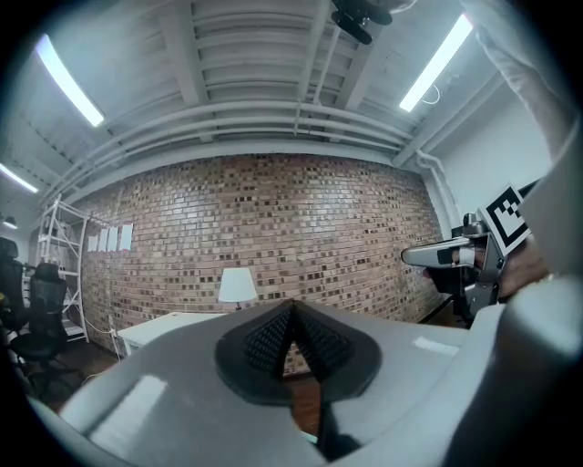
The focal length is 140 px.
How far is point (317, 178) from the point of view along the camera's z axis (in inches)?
57.60

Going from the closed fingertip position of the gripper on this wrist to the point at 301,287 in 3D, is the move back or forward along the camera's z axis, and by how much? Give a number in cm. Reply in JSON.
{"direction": "forward", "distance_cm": 103.3}

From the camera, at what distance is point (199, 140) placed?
1.393 m

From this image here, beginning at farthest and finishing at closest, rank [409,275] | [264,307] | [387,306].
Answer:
[409,275] → [387,306] → [264,307]

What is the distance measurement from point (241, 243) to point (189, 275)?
55.9 centimetres

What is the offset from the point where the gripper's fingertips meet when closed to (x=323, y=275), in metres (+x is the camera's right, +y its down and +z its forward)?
(0.297, 0.331, 1.086)

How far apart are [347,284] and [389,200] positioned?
126.1 centimetres

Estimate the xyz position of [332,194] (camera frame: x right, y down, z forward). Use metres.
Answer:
(0.468, -0.427, 1.434)

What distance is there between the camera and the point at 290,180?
1.402 metres

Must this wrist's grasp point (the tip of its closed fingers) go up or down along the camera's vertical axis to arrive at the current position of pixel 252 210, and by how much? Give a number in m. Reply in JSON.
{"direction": "up", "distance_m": 0.275}

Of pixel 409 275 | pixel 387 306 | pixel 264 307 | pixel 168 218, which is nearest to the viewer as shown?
pixel 264 307

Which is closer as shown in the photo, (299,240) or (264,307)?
(264,307)

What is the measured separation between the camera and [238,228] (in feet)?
3.916

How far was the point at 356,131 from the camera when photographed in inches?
53.19

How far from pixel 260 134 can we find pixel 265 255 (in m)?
1.538

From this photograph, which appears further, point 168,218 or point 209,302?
point 168,218

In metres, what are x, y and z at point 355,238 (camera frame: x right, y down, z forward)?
(0.679, 0.050, 1.342)

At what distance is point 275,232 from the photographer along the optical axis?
123.5cm

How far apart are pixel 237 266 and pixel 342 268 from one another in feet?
3.131

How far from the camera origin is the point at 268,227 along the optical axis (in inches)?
48.67

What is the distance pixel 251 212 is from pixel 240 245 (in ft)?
1.093

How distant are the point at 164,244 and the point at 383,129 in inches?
111.43

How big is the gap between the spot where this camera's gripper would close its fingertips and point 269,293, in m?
1.097

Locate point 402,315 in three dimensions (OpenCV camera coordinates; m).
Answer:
(1.308, 0.953, 1.197)

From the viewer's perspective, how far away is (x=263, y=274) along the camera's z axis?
112.8 cm

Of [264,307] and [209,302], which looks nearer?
[264,307]

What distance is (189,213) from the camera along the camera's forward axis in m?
1.157
